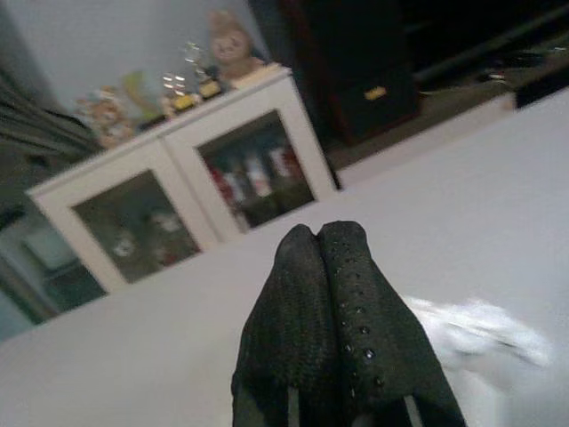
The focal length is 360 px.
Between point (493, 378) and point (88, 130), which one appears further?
point (88, 130)

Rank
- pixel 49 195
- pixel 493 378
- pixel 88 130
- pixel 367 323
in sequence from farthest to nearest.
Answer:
pixel 88 130
pixel 49 195
pixel 493 378
pixel 367 323

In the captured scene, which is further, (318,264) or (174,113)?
(174,113)

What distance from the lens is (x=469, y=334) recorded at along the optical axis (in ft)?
0.849

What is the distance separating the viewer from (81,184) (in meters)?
0.931

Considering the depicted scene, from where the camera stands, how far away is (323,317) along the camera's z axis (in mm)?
64

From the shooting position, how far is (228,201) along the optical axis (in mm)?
1046

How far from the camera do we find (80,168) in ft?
3.017

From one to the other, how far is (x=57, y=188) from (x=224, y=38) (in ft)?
2.139

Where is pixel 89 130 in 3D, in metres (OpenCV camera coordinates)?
(-0.666, -0.288, 1.193)

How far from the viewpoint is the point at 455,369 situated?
0.242 meters

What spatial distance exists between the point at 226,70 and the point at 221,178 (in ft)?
1.243

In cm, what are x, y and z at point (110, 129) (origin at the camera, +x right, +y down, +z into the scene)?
(-57.7, -28.2, 115.8)

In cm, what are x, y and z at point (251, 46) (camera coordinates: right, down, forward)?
(-12.5, -54.9, 116.2)

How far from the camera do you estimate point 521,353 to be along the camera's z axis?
234mm

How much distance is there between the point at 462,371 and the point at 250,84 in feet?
2.789

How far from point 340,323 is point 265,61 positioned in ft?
4.118

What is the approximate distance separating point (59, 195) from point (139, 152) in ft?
0.770

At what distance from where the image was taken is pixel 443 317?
0.281 metres

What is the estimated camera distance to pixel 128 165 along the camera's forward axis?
36.87 inches

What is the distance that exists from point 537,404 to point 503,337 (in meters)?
0.042

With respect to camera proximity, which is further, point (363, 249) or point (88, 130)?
point (88, 130)

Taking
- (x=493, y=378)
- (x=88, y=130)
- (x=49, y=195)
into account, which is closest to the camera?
(x=493, y=378)
